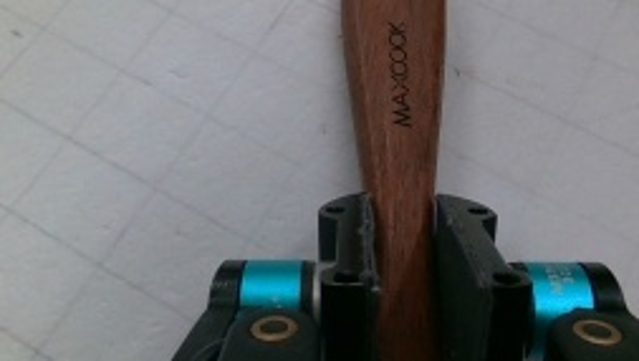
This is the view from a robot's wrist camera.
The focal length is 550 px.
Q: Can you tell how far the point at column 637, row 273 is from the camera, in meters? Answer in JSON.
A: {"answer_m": 0.11}
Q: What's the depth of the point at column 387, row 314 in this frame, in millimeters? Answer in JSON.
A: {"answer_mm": 87}
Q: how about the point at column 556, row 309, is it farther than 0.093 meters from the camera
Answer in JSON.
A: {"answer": false}
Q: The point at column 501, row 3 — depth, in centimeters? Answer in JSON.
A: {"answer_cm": 14}
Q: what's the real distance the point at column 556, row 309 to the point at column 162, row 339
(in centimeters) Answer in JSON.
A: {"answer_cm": 7}
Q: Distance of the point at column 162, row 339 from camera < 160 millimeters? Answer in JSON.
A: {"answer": true}
